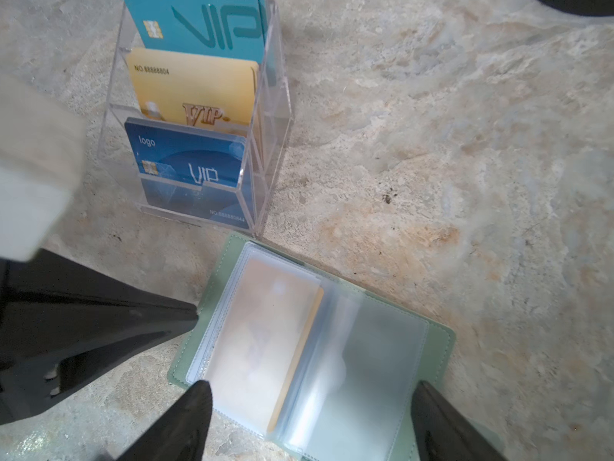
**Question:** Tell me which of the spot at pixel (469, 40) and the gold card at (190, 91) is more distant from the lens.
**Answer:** the spot at pixel (469, 40)

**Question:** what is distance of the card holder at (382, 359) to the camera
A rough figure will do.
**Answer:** about 15 cm

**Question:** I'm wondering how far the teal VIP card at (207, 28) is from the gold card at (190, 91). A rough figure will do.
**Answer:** about 4 cm

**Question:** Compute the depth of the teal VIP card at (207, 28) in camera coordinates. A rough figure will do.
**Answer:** about 16 cm

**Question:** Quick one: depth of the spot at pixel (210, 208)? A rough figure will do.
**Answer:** about 18 cm

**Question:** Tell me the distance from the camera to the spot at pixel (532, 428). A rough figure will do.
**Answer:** about 14 cm

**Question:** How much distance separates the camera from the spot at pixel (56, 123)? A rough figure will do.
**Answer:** about 6 cm

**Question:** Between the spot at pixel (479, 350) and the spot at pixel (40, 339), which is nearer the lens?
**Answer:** the spot at pixel (40, 339)

